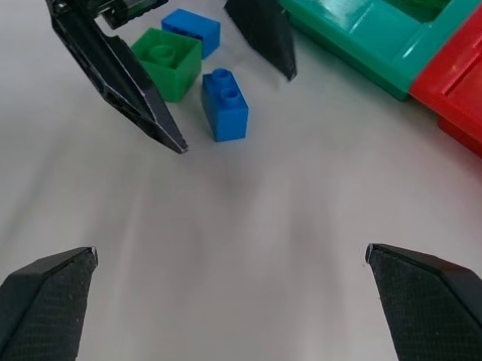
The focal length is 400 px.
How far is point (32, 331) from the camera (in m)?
0.066
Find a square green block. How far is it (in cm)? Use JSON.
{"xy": [167, 61], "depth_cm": 20.3}
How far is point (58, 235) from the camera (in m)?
0.168
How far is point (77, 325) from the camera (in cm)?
8.8
